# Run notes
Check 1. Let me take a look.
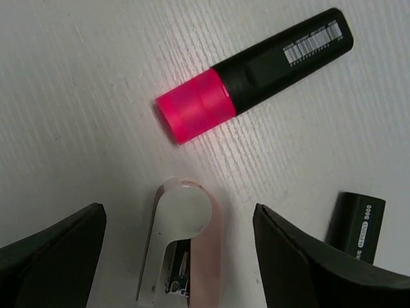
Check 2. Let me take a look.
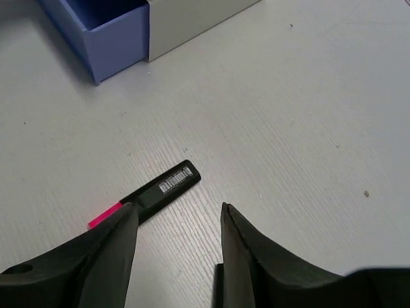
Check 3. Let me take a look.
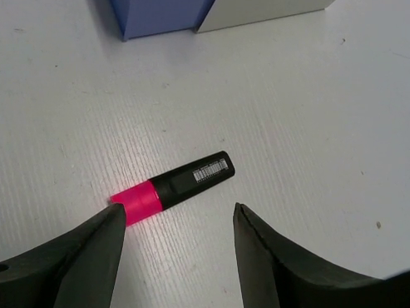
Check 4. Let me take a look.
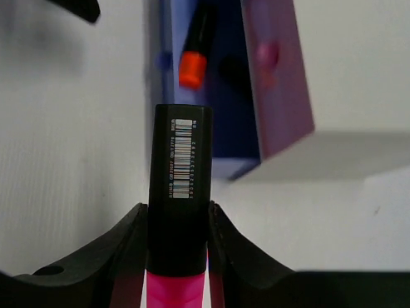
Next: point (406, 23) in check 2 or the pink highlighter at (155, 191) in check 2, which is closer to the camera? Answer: The pink highlighter at (155, 191) in check 2.
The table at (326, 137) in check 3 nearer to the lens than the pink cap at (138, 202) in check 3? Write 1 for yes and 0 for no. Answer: 0
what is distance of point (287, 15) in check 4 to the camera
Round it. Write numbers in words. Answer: Twenty-two centimetres.
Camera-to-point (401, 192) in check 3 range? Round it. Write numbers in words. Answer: Thirty-six centimetres.
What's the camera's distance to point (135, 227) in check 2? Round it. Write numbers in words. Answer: Fifteen centimetres.
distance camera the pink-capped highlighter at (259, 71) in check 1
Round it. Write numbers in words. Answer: Sixteen centimetres.
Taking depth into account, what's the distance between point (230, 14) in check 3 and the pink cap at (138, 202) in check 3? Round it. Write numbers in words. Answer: Nineteen centimetres.
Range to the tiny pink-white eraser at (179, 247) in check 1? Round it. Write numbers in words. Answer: Fifteen centimetres.
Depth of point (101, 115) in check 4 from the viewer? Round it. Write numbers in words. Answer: Thirty-three centimetres.
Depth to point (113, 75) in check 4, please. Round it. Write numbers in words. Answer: Thirty-four centimetres.
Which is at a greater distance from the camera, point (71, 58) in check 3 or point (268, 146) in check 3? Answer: Point (268, 146) in check 3.
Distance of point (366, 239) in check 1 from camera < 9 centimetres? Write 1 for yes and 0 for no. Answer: 0
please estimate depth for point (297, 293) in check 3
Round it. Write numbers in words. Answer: Six centimetres.
